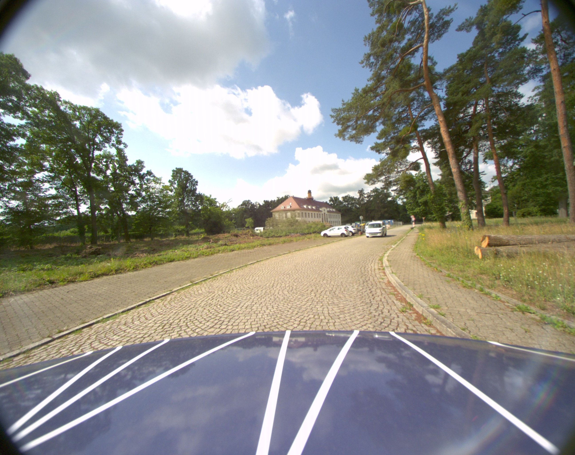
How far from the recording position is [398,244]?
15407 millimetres

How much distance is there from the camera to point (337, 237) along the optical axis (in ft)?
92.7

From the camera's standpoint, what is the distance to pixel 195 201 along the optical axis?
64986 mm

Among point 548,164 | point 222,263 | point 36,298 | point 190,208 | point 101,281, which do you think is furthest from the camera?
point 190,208

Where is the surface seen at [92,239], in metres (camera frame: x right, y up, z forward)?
(-34.22, -1.71, 35.31)

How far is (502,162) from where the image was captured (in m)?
23.1

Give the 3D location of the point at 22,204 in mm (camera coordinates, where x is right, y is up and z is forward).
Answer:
(-35619, 3354, 27021)

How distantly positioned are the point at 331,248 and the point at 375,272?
7979 mm

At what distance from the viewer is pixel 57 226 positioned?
28871 mm

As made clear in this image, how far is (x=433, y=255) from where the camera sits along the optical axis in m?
7.97

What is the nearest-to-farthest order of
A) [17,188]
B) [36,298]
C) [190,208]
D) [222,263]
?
1. [36,298]
2. [222,263]
3. [17,188]
4. [190,208]

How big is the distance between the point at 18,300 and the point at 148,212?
45.1 meters

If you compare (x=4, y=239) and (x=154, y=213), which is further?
(x=154, y=213)

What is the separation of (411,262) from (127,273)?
40.6 ft

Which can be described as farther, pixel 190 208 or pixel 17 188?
pixel 190 208

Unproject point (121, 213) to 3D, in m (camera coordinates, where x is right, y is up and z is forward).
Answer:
(-32.33, 3.16, 39.05)

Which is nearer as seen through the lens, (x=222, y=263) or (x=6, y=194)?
(x=222, y=263)

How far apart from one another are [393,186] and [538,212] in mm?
62038

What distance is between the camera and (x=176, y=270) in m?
9.64

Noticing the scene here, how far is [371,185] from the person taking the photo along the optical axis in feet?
88.1

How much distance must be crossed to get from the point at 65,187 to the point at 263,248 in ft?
134

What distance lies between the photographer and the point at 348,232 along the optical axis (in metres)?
27.4

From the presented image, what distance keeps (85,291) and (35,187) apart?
37185 mm
